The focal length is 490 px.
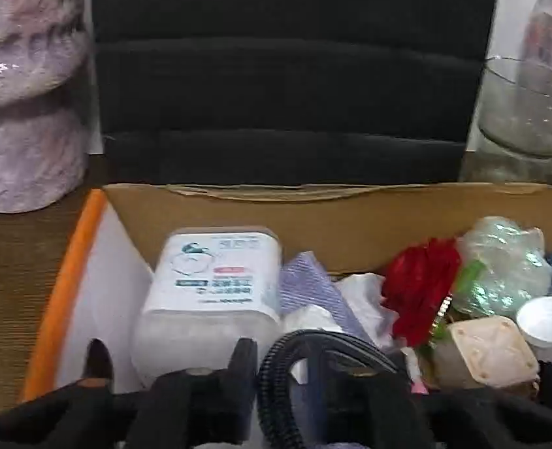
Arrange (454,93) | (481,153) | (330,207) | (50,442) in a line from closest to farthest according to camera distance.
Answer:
(50,442), (330,207), (454,93), (481,153)

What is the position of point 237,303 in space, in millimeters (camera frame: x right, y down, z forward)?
(-17, 34, 211)

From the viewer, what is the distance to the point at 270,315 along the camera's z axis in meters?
0.210

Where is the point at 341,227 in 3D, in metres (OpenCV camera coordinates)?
(0.036, 0.002, 0.269)

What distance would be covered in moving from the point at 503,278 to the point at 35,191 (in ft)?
1.042

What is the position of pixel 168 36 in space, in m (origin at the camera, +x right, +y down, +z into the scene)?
(-0.065, -0.113, 0.276)

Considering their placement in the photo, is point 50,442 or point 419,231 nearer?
point 50,442

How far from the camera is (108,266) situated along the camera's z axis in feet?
0.747

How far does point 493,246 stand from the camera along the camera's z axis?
0.236 m

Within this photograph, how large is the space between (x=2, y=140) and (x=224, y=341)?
0.756 ft

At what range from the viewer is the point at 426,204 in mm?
264

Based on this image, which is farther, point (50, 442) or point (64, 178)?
point (64, 178)

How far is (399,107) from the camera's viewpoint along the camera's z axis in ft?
1.013

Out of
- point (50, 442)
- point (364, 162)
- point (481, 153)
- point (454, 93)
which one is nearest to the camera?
point (50, 442)

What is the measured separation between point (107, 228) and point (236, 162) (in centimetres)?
11.8

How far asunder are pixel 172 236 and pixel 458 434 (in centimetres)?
19.7

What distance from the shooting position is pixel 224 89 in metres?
0.299

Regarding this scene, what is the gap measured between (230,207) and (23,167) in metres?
0.173

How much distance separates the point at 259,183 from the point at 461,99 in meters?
0.150

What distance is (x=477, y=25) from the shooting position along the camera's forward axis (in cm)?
27.2

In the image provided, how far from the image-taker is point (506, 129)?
0.333m

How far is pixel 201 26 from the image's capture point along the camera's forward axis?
0.274 metres

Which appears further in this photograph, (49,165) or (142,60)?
(49,165)
